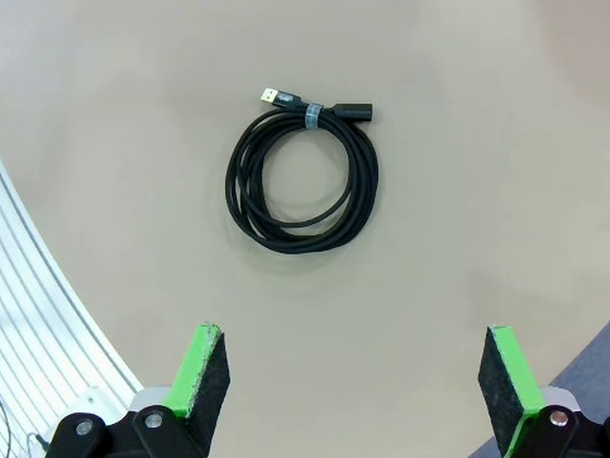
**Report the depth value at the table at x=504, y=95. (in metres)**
Depth: 0.366 metres.

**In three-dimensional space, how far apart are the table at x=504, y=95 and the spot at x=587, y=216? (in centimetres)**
Approximately 13.1 centimetres.

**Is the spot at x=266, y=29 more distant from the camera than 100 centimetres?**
no

